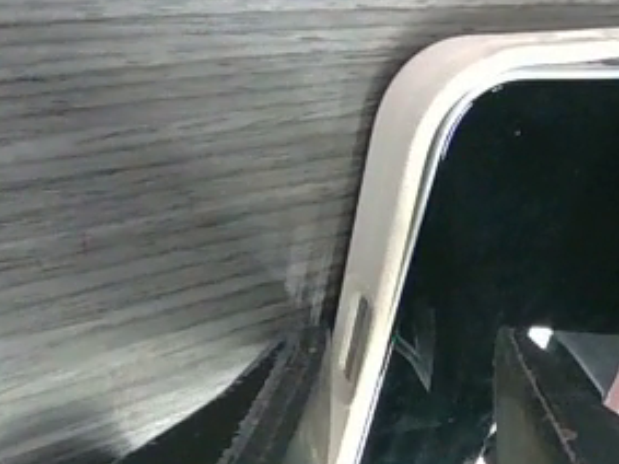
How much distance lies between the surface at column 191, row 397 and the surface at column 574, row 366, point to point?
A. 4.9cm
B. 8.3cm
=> B.
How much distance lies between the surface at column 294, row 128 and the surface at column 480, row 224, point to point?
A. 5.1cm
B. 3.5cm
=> B.
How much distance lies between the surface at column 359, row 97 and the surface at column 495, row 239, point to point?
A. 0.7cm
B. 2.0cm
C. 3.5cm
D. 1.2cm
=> C.
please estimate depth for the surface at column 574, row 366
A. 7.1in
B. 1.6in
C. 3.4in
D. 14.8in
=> A.
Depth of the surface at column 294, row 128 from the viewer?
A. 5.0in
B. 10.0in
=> A.
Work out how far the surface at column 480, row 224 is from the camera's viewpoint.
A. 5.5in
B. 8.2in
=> A.
